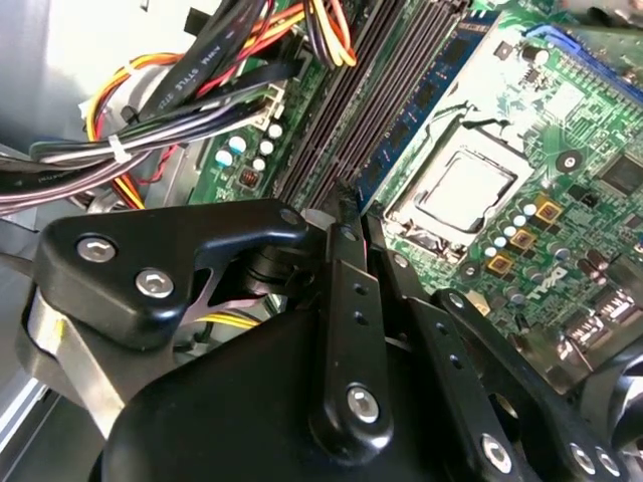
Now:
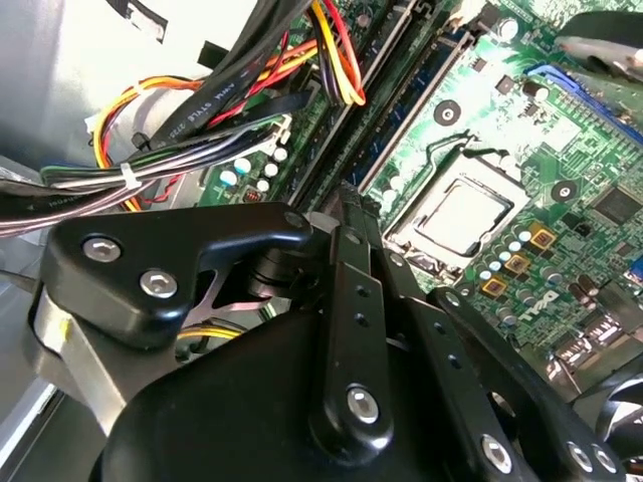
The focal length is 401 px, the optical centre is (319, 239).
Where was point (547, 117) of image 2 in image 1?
[548, 84]
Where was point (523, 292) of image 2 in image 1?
[531, 270]
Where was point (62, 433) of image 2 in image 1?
[67, 422]
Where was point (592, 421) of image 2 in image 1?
[604, 399]
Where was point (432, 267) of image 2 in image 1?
[435, 246]
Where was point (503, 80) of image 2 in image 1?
[501, 46]
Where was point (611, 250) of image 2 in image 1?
[620, 222]
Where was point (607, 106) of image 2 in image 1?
[611, 67]
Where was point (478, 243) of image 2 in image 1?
[482, 219]
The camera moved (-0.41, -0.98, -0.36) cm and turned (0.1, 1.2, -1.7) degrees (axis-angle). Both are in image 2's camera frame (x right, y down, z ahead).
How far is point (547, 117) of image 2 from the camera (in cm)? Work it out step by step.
Match in image 1: (548, 84)
Lens distortion: small
Without the rotation = (548, 84) rotated by (-0.1, -1.2, 1.7) degrees = (541, 93)
Shift in y = 93 - 117 = -24 px
Pixels from centre = 93 - 239 = -146 px
Depth = (focal length × move down - pixels from centre × move ahead) / shift = (401 × (-0.98) - (-146) × (-0.36)) / (-24) = (-392.98 - 52.56) / (-24) = -445.54 / (-24) = 18.6 cm
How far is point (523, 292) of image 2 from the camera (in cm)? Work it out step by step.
Match in image 1: (531, 270)
Lens distortion: small
Without the rotation = (531, 270) rotated by (-0.1, -1.2, 1.7) degrees = (519, 276)
Shift in y = 276 - 292 = -16 px
Pixels from centre = 276 - 239 = 37 px
Depth = (focal length × move down - pixels from centre × move ahead) / shift = (401 × (-0.98) - 37 × (-0.36)) / (-16) = (-392.98 - (-13.32)) / (-16) = -379.66 / (-16) = 23.7 cm
